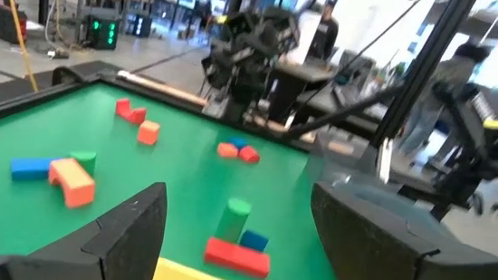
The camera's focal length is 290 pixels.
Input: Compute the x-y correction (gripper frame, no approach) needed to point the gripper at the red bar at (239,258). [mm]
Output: 23 mm right, then 181 mm down
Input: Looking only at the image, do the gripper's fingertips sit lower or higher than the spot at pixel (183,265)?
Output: Higher
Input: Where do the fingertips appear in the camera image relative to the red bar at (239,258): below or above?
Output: Above
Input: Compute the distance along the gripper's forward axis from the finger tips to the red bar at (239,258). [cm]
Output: About 18.0 cm
